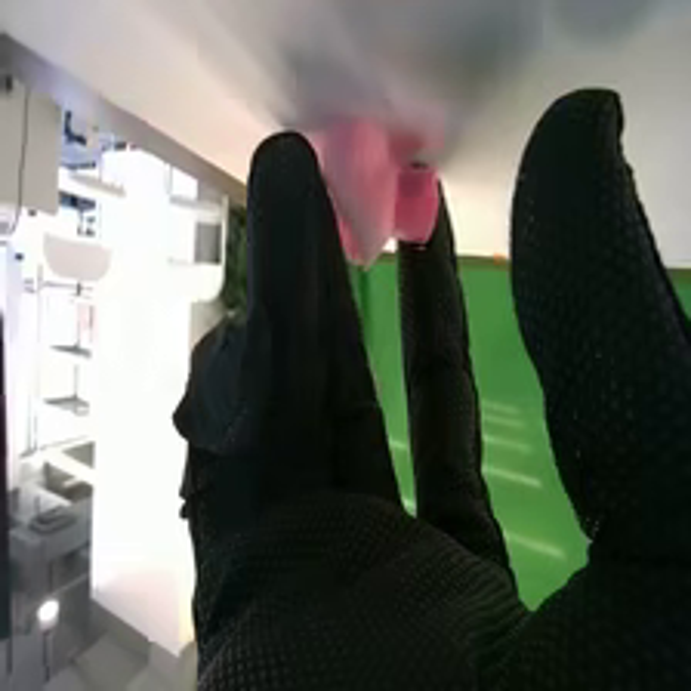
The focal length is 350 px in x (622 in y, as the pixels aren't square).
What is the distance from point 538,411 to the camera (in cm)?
104.7

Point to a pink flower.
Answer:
(359, 177)

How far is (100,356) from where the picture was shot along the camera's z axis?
2.98m

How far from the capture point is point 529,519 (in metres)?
1.05

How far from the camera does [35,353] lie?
371.0 cm

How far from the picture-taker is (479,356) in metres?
1.10

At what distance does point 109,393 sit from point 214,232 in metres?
1.26

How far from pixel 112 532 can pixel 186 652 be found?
34.17 inches

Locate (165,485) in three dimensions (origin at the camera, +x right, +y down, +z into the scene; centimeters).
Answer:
(-147.7, 64.7, 278.6)

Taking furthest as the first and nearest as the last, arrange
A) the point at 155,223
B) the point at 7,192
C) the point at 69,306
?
the point at 69,306, the point at 155,223, the point at 7,192

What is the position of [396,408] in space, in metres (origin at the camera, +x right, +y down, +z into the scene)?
(0.168, 0.131, 1.232)

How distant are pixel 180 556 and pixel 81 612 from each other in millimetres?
1372

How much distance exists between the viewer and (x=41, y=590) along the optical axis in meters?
3.37

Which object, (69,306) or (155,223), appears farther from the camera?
(69,306)

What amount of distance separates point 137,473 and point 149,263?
100.0cm

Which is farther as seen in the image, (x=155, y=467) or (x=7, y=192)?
(x=155, y=467)

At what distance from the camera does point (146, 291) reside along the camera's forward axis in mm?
2657

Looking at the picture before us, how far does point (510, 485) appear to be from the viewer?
106.8cm
